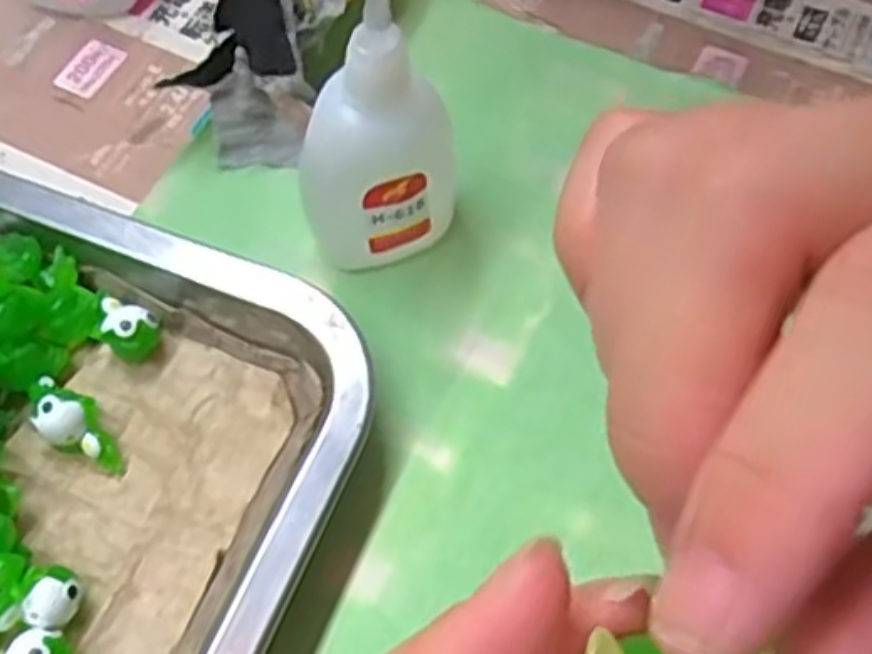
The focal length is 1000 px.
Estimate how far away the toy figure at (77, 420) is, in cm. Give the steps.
Endpoints: (29, 417), (124, 460)
True size ≈ 2.7 cm
Size in pixels = √((124 - 29)² + (460 - 417)²) = 104 px
Distance from the camera = focal length × true size / size in pixels = 1000 × 2.7 / 104 = 26.0 cm
